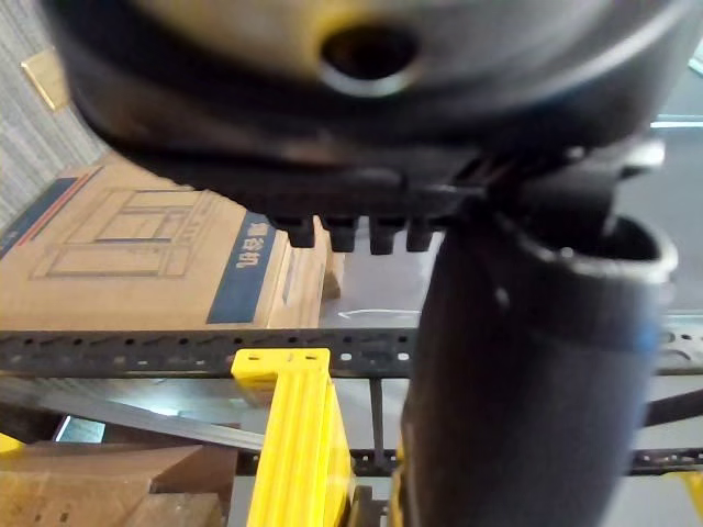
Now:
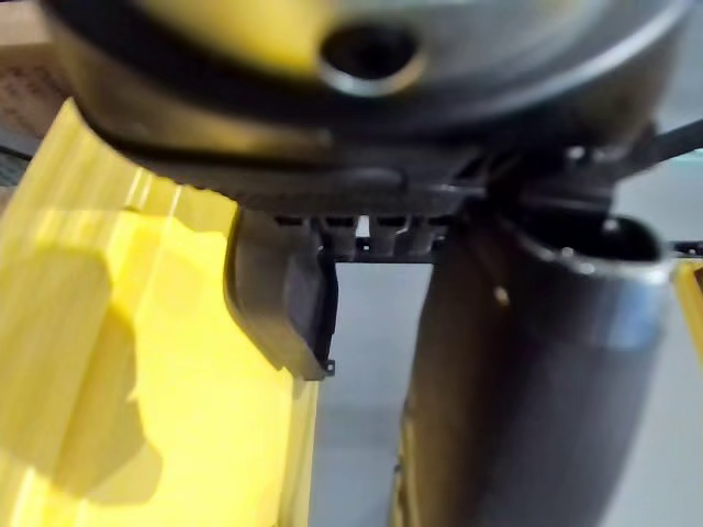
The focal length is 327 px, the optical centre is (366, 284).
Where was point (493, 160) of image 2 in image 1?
on the gripper
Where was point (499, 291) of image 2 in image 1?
on the gripper
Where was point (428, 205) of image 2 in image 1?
on the gripper
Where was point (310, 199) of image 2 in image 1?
on the gripper
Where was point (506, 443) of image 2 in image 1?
on the gripper
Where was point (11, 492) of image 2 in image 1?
out of view
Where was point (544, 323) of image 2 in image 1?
on the gripper
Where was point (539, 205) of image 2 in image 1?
on the gripper
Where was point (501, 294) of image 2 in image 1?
on the gripper
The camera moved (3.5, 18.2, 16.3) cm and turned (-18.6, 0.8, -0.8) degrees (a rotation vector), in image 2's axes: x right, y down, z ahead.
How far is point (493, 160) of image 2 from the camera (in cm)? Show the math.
Match in image 1: it moves with the camera, so can't triangulate
Depth by eye ≈ 5.0 cm
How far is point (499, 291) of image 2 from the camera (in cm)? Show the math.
Match in image 1: it moves with the camera, so can't triangulate
Depth by eye ≈ 5.1 cm
